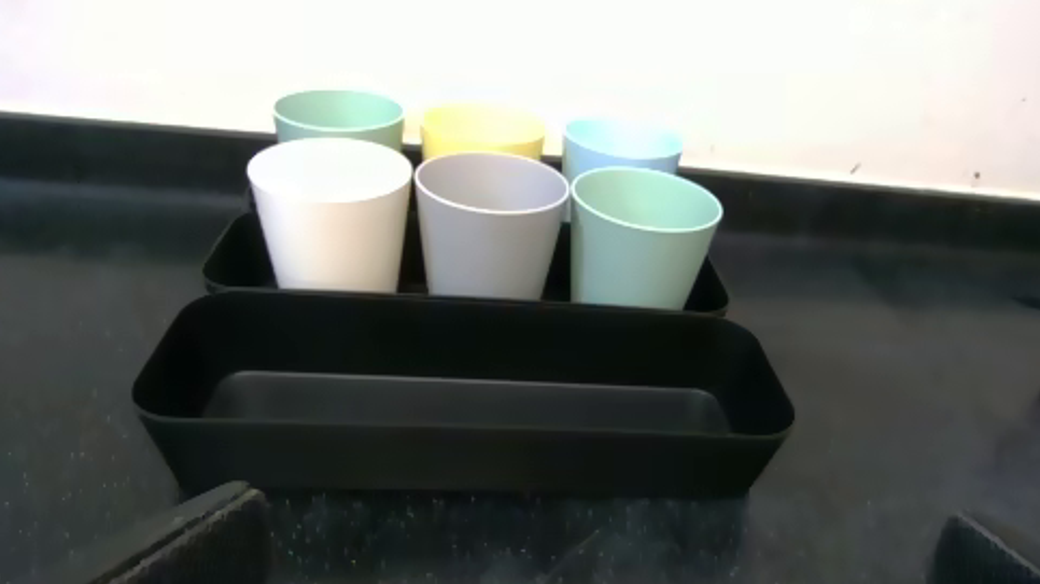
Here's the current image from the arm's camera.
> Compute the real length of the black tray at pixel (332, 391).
26.0 cm
